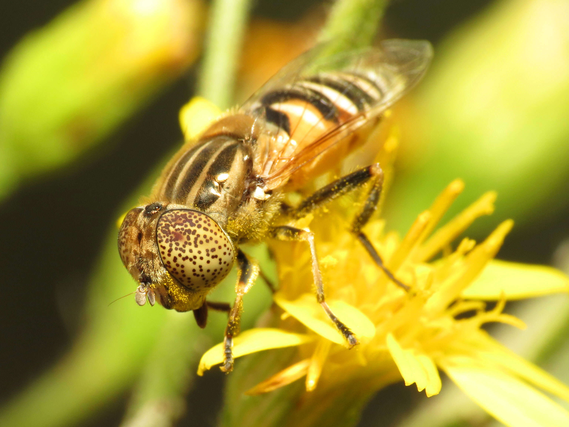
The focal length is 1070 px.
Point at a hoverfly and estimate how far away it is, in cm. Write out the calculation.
Location: (259, 178)
Opposite edges: (136, 301), (425, 41)
Apparent span = √((425 - 136)² + (301 - 41)²) = 389 px
Physical span ≈ 1.1 cm
Depth = focal length × physical span / apparent span = 1070 × 1.1 / 389 = 3.0 cm
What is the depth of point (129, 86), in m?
0.04
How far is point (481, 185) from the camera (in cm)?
4.5
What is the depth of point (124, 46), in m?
0.04
